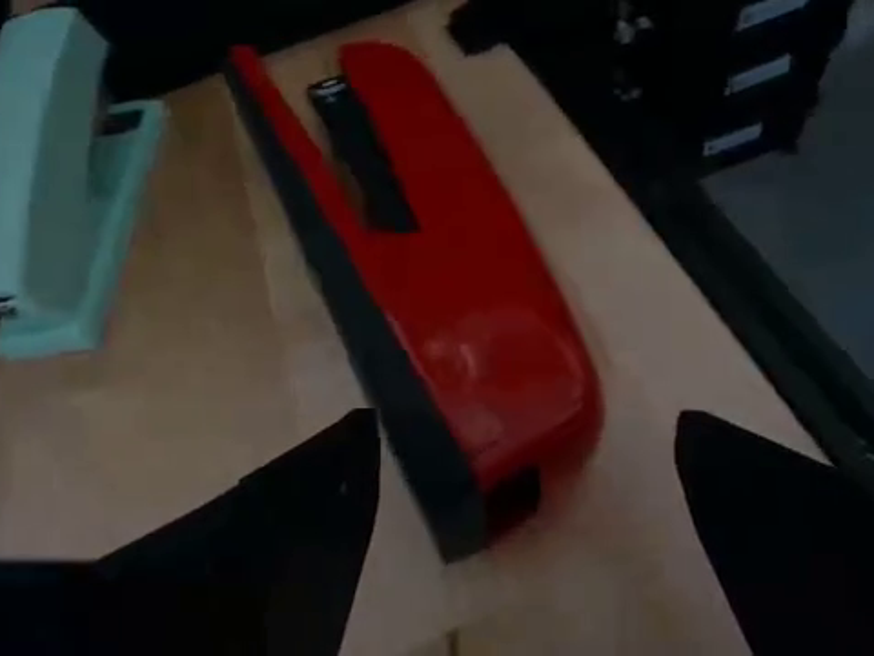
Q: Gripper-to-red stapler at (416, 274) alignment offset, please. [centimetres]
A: Adjust 2.4 cm left and 1.8 cm up.
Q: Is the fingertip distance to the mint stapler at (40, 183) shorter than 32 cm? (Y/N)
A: Y
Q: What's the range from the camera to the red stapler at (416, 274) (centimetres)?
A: The depth is 14.9 cm.
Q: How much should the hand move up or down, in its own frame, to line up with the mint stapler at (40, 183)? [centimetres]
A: Shift 3.7 cm up.
